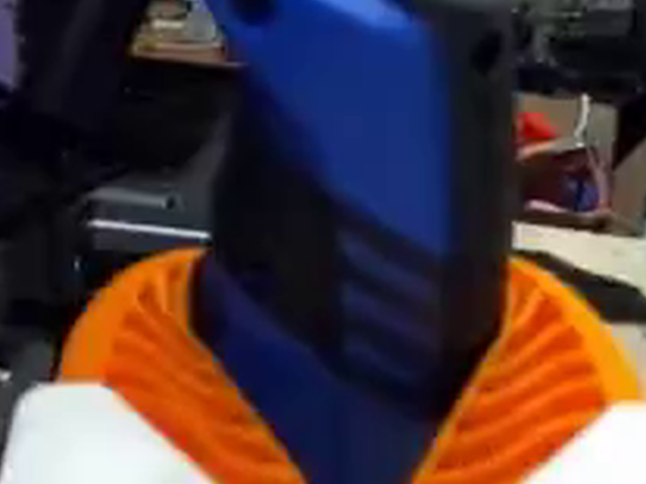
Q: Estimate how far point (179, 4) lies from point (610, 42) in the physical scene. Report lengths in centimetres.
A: Around 151.1 centimetres
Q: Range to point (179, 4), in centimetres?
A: Around 163.9 centimetres
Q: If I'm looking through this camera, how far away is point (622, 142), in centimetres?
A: Around 132.2 centimetres
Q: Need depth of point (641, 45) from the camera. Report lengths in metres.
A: Around 2.791 metres
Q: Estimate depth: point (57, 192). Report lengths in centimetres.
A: Around 90.8 centimetres
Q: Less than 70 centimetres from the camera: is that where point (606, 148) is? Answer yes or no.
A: No
